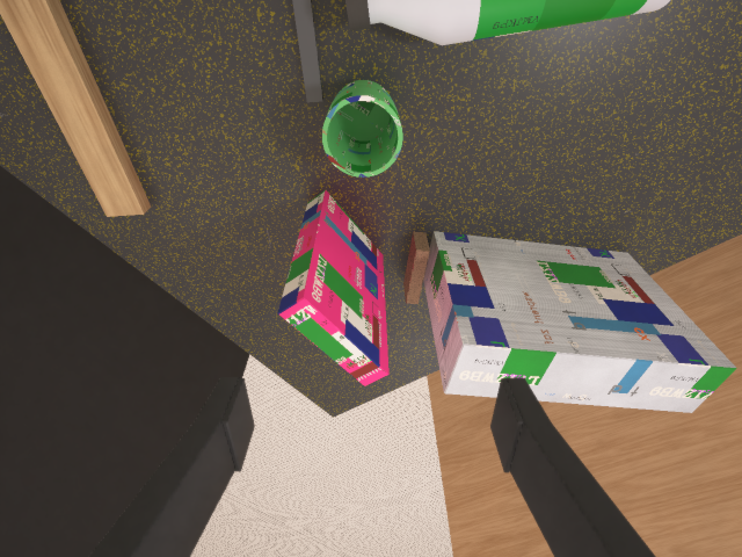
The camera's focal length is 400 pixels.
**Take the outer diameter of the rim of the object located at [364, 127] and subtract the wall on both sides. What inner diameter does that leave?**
4.8 centimetres

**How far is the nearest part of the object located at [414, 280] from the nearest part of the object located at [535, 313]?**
0.6 centimetres

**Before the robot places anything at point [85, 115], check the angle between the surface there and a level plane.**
0°

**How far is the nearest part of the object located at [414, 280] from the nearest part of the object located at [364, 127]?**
9.1 centimetres

